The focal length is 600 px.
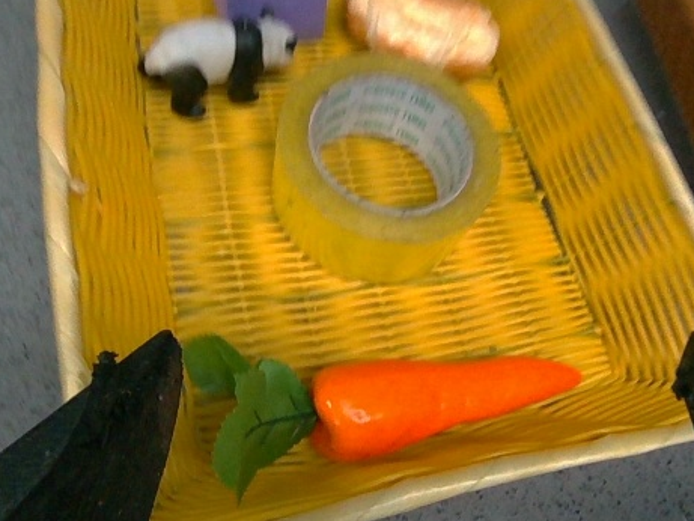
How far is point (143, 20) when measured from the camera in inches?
13.30

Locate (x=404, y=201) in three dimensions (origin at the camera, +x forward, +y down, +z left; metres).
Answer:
(0.326, -0.032, -0.031)

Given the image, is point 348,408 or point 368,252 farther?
point 368,252

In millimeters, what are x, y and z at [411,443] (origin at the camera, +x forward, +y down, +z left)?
(254, 77, -27)

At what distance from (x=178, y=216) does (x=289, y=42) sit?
10.9 cm

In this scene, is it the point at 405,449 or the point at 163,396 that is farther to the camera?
the point at 405,449

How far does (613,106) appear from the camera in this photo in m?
0.306

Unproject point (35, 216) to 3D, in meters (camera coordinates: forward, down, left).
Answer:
(0.288, -0.021, 0.147)

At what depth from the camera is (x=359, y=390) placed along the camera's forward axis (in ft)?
0.802

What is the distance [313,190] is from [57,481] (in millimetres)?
203

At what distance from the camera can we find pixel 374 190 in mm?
324

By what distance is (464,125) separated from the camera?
0.300 metres

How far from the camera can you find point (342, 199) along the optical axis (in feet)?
0.860

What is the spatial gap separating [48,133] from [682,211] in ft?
0.899

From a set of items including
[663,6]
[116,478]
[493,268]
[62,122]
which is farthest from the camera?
[663,6]

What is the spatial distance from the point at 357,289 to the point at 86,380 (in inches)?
5.35

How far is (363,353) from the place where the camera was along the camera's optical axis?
286mm

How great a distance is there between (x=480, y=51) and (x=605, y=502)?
24.3 cm

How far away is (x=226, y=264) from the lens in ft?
0.954

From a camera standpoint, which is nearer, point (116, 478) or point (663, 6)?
point (116, 478)

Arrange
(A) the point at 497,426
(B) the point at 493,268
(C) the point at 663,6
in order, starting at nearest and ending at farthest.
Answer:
(A) the point at 497,426
(B) the point at 493,268
(C) the point at 663,6

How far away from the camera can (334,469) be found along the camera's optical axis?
23.9 cm

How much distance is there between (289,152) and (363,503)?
5.82 inches
